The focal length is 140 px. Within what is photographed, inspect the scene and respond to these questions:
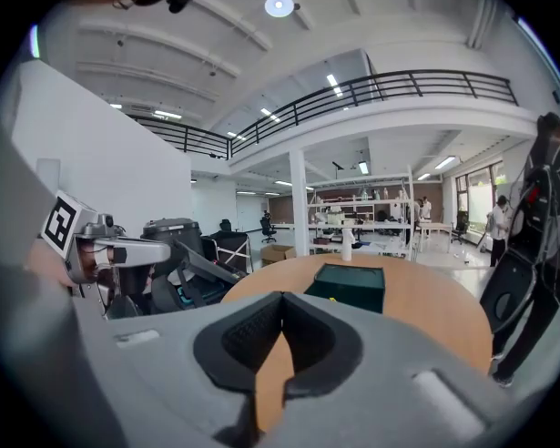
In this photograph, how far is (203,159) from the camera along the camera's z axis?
11.182 ft

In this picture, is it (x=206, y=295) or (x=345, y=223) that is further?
(x=345, y=223)

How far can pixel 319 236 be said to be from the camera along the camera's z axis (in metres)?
3.081

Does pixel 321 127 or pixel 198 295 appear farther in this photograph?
pixel 321 127

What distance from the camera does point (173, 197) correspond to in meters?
1.572

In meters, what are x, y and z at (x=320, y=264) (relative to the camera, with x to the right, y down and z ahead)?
(0.233, 0.238, 0.769)

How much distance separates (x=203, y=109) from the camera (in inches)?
174.43

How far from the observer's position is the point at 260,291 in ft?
1.766

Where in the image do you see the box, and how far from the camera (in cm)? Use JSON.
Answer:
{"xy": [347, 286], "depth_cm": 40.0}

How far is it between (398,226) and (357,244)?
0.836 metres

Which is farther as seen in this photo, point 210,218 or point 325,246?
point 210,218

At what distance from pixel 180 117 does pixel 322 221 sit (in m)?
6.873

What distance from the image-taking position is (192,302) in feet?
1.781

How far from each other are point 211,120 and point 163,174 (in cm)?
479.1

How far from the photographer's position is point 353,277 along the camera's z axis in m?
0.437

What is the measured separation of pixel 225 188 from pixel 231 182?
15.98 inches

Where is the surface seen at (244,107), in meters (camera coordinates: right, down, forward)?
(-1.551, -4.973, 4.760)

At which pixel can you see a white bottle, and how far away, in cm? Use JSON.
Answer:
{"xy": [347, 247], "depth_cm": 74.8}

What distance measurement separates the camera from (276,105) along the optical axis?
15.558 feet
